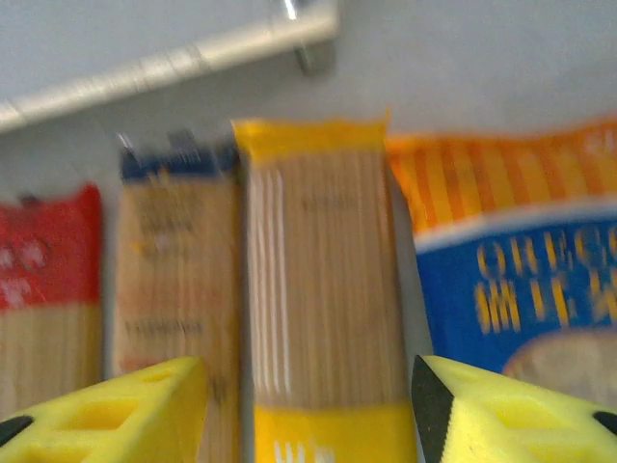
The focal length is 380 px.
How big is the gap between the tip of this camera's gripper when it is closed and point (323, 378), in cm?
9.5

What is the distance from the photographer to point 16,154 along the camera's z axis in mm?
284

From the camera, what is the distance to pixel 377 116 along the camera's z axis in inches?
8.95

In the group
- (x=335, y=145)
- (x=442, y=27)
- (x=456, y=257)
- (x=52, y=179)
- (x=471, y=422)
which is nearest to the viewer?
(x=471, y=422)

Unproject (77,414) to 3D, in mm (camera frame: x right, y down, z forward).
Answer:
(-40, 32, 67)

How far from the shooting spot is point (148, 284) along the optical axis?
0.212 m

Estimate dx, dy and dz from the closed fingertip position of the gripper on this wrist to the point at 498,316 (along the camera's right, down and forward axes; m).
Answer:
(0.077, -0.001, 0.059)

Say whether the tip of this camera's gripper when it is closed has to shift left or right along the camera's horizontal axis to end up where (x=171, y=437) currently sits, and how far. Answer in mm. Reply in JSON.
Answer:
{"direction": "left", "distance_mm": 27}

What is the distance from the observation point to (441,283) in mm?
173

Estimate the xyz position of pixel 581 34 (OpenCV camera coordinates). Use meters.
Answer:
(0.155, -0.111, 0.210)

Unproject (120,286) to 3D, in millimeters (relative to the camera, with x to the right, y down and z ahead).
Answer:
(-107, 31, 219)

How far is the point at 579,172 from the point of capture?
0.153 meters

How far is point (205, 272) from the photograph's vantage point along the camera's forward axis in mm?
210

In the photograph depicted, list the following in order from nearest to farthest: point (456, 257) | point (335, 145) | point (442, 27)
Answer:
point (456, 257) < point (335, 145) < point (442, 27)

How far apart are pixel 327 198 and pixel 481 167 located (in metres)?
0.075

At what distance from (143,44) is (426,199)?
0.231 m

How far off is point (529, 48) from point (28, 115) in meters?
0.304

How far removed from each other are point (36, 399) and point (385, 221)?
22.1cm

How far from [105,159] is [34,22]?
0.139 meters

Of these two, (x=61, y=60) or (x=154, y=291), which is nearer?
(x=154, y=291)

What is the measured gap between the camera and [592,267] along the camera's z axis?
0.140 metres

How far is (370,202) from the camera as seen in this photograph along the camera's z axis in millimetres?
197

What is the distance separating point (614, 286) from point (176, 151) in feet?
0.719

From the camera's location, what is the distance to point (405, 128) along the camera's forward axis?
0.730 feet

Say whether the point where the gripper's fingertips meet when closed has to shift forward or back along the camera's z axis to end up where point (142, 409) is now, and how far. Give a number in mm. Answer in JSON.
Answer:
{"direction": "back", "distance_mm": 27}

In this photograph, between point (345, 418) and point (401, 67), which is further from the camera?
point (401, 67)

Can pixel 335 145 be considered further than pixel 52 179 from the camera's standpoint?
No
